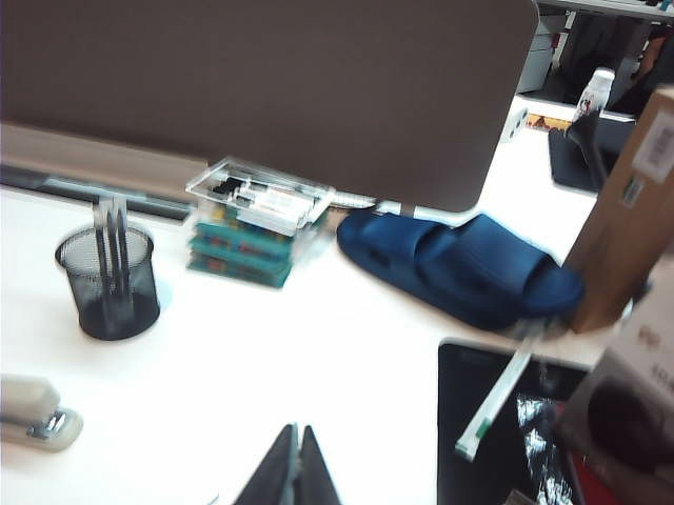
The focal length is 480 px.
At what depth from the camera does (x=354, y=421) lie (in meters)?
0.467

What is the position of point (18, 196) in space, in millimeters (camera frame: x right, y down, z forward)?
(-477, -81, 707)

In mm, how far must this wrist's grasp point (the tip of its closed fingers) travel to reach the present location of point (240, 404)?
400

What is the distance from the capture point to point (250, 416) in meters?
0.459

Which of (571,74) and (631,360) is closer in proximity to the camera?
(631,360)

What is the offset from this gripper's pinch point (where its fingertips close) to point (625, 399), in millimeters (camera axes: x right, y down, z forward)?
(239, 84, 296)

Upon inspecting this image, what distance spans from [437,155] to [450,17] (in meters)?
0.184

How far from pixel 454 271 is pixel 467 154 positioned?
0.700 ft

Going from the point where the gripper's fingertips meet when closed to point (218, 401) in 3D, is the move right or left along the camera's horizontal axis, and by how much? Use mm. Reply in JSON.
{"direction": "left", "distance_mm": 112}

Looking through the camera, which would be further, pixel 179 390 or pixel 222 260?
pixel 222 260

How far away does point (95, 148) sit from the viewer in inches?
29.81

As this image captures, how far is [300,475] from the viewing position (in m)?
0.082

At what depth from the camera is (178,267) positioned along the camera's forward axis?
621 millimetres

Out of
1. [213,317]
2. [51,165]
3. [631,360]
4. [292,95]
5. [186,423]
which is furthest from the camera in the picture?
[51,165]

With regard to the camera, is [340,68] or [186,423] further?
[340,68]

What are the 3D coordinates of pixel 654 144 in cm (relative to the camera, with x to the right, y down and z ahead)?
(30.7, -10.5, 47.4)

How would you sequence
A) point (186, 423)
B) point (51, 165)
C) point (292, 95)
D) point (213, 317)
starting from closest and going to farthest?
point (186, 423) < point (213, 317) < point (292, 95) < point (51, 165)

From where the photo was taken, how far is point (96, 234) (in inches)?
19.91

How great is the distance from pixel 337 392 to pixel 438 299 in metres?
0.185

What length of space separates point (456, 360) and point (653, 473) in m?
0.207

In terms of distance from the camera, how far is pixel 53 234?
25.43 inches

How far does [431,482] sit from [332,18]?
1.796ft

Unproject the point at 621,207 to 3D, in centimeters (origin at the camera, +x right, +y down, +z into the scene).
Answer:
(29.9, -4.6, 51.7)

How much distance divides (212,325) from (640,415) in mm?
422

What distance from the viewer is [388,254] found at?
2.027 feet

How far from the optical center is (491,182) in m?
0.918

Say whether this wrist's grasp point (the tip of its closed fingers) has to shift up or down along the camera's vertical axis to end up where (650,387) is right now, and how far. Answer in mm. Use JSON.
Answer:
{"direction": "down", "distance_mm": 68}
